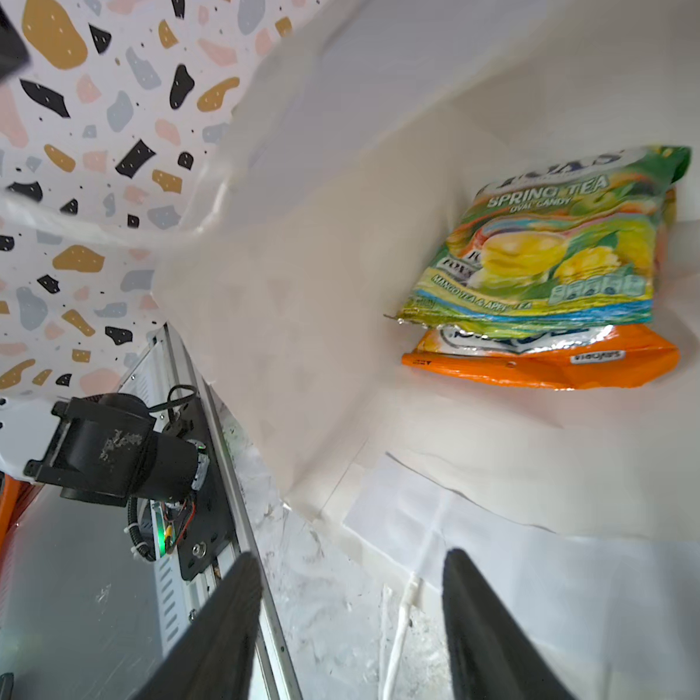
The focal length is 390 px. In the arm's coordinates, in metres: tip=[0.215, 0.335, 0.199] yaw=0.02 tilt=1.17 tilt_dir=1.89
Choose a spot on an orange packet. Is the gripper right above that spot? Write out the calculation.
Orange packet: at (542, 363)
Where the gripper would land: (537, 605)
Offset right in the image ≈ 0.044 m
Offset up in the image ≈ 0.101 m
Image right, in the arm's axes = (cos(yaw), sin(yaw)) = (cos(0.02), sin(0.02)) = (1.000, 0.020)
Image up, in the arm's axes = (-sin(yaw), cos(yaw)) = (-0.020, 1.000)
Move = offset right × image right + offset up × image up = 0.044 × (1.000, 0.020) + 0.101 × (-0.020, 1.000) = (0.042, 0.102) m
Target = tip + move = (0.215, 0.335) + (0.042, 0.102) = (0.257, 0.437) m
Length of the move = √(0.042² + 0.102²) = 0.110 m
Lined up (within 0.02 m)? 0.110 ≥ 0.02, so no
